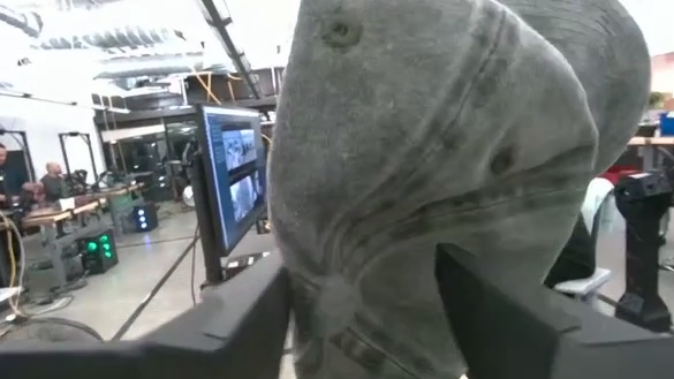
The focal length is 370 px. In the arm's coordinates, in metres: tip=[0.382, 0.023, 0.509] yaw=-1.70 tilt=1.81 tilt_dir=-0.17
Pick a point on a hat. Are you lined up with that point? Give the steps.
Hat: at (438, 153)
Going straight down, the gripper lands at: (372, 346)
Error right in the picture ≈ 0.021 m
Error up in the picture ≈ -0.019 m (measured parallel to the ground, though from here the point appears above the landing spot)
Picture right, in the arm's axes = (cos(yaw), sin(yaw)) = (cos(-1.70), sin(-1.70)) = (-0.129, -0.992)
Picture up, in the arm's axes = (-sin(yaw), cos(yaw)) = (0.992, -0.129)
Move = error right * picture right + error up * picture up = 0.021 * (-0.129, -0.992) + (-0.019) * (0.992, -0.129) = (-0.022, -0.018) m
New position = tip + move = (0.382, 0.023) + (-0.022, -0.018) = (0.360, 0.005) m
Length of the move = sqrt((-0.022)^2 + (-0.018)^2) = 0.028 m
Lined up (within 0.02 m)? 0.028 >= 0.02, so no
